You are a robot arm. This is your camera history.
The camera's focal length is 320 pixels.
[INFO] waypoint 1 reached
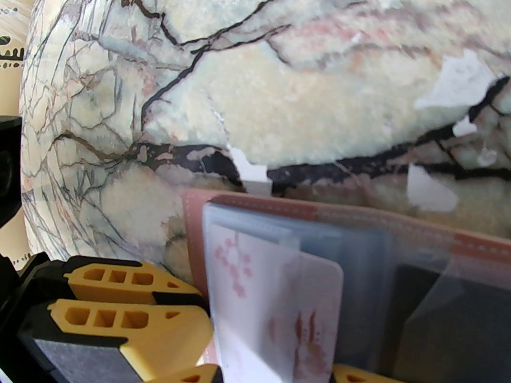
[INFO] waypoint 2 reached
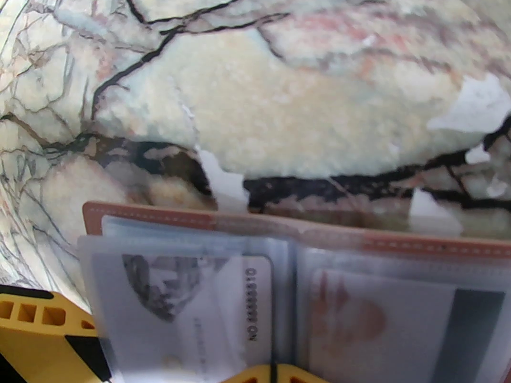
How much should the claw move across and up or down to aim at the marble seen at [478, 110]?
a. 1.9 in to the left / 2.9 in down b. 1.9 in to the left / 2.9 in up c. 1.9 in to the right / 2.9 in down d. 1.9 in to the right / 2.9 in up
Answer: d
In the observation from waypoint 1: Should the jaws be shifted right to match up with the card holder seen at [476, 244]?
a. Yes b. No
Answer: a
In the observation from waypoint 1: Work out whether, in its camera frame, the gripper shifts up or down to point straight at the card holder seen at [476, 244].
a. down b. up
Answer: b
